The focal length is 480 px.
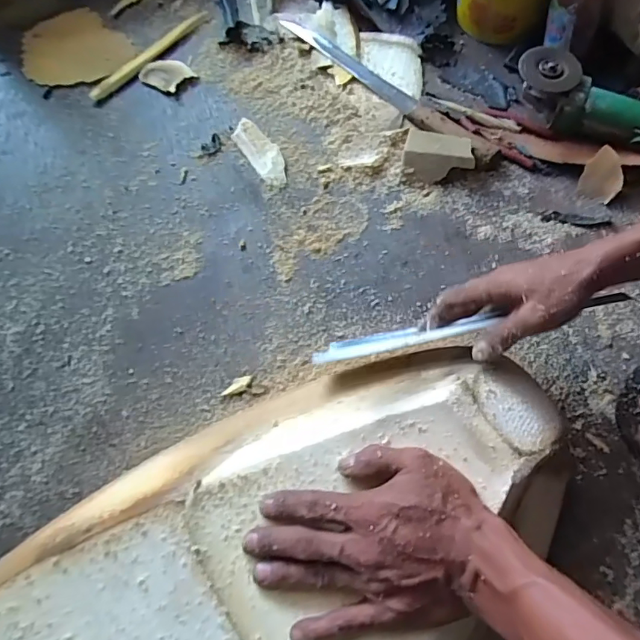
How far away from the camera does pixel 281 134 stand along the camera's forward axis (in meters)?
0.681

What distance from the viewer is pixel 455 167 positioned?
592mm

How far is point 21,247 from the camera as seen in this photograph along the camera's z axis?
0.695 metres

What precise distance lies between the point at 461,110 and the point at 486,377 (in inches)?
16.32

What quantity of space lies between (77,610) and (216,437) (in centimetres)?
14.3

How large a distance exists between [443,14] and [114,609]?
822 mm

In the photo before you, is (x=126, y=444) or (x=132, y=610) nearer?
(x=132, y=610)

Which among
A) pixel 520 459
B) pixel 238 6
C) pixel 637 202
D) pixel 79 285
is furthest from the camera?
pixel 238 6

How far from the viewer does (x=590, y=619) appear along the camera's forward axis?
257 millimetres

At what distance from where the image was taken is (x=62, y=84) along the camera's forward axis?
2.543 ft

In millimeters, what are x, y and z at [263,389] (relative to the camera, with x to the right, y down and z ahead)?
(-54, 72, 571)

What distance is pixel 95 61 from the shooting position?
776 mm

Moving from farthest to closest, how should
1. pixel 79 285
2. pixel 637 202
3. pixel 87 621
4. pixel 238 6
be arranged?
1. pixel 238 6
2. pixel 79 285
3. pixel 637 202
4. pixel 87 621

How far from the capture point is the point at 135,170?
0.709 meters

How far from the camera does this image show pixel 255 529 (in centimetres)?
40.1

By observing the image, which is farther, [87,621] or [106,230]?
[106,230]

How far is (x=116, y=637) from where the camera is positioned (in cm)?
40.3

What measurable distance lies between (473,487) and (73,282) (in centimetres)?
54.6

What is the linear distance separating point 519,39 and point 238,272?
0.547m

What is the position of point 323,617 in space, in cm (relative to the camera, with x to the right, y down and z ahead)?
(0.9, 20.3, 37.0)

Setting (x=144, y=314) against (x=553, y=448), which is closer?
(x=553, y=448)

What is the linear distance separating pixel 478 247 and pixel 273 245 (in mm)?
263

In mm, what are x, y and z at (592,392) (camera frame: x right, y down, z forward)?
(305, 80, 498)
